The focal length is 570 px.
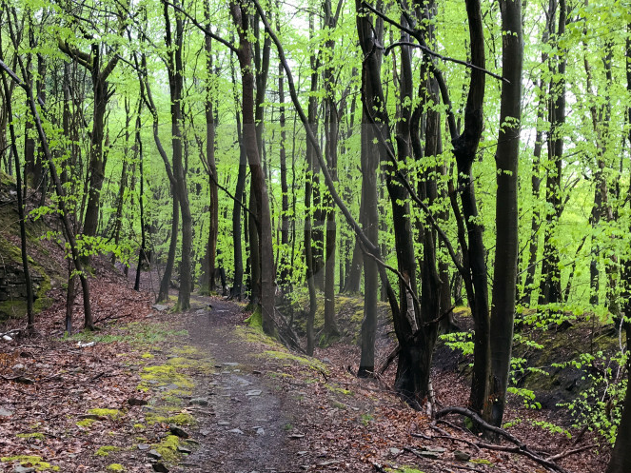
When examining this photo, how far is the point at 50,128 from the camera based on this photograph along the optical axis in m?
11.5

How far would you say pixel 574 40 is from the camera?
6.62 meters

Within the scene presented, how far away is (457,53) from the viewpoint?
12418mm

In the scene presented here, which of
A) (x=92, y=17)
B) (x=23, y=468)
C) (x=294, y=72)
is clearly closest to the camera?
(x=23, y=468)

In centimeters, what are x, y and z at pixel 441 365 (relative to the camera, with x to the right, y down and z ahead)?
(384, 399, 1811)

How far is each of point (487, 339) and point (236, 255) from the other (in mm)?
16559

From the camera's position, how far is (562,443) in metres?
12.5

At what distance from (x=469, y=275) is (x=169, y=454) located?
208 inches

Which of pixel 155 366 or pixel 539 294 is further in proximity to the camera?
pixel 539 294

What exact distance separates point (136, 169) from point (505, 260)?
78.2ft

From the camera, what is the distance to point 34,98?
35.7 ft

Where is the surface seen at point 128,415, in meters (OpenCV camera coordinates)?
(-2.30, 2.18, 6.83)

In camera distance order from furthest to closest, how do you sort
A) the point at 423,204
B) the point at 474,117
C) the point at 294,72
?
the point at 294,72 > the point at 423,204 > the point at 474,117

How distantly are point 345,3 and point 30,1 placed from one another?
9.54 metres

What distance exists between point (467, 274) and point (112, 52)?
37.7 ft

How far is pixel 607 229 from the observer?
28.7ft

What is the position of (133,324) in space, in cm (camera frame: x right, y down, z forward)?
(-485, 232, 1483)

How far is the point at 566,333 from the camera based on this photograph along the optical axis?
16021 mm

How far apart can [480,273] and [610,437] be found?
4.53 metres

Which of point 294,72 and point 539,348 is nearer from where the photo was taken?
point 539,348

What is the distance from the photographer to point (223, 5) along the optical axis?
15.2 meters

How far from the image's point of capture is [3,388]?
7.64 m

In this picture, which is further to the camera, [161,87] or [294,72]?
[161,87]
